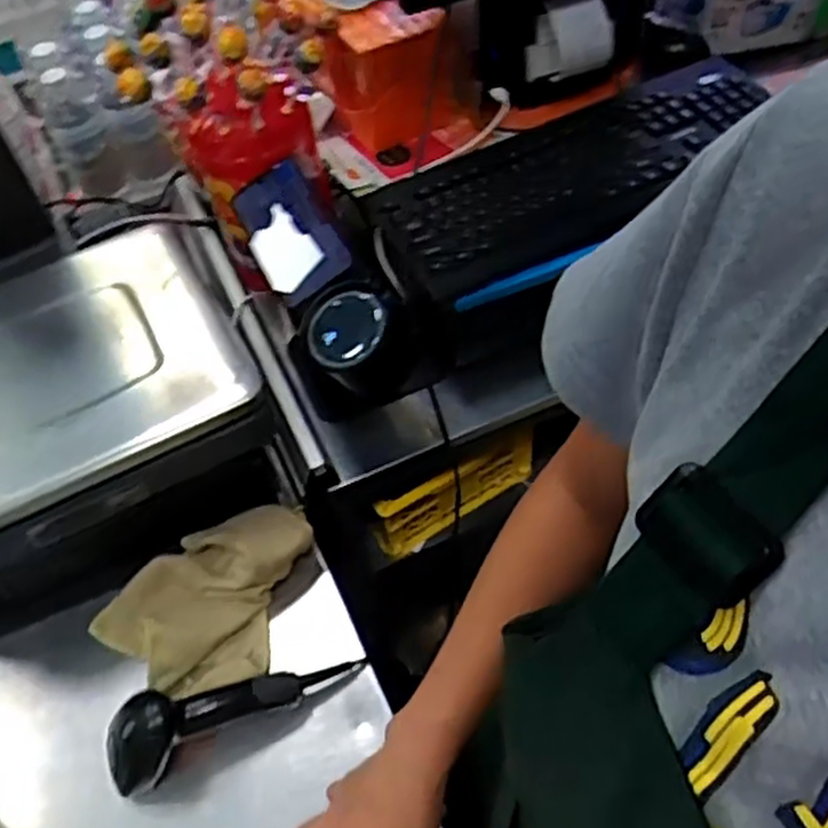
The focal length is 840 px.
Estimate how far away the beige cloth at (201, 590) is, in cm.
74.0
